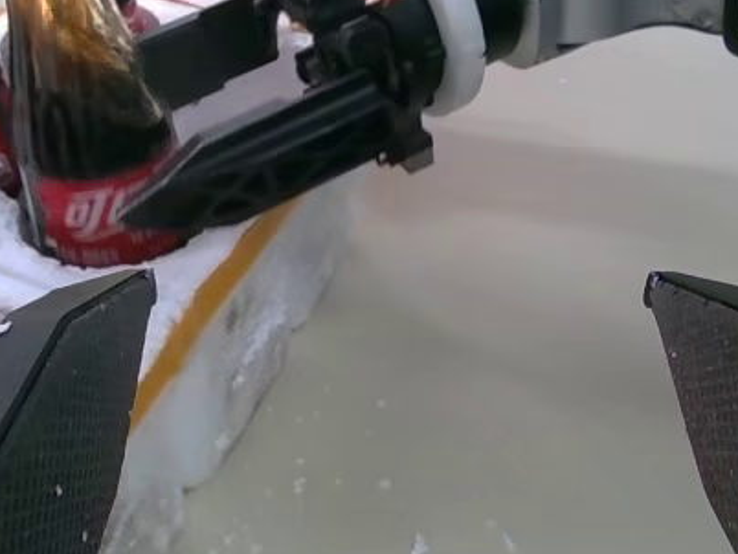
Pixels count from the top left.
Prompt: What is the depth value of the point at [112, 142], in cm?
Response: The point at [112, 142] appears at a camera distance of 19.8 cm.

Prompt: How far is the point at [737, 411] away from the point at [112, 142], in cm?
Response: The distance from the point at [737, 411] to the point at [112, 142] is 17.0 cm.

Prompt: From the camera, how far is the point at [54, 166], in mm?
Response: From the viewpoint of this photo, the point at [54, 166] is 200 mm away.

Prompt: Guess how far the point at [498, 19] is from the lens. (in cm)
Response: From the lens, the point at [498, 19] is about 21.3 cm away.

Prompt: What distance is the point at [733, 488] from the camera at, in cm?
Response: The z-distance from the camera to the point at [733, 488] is 8.6 cm.

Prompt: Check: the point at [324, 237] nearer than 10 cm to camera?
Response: no

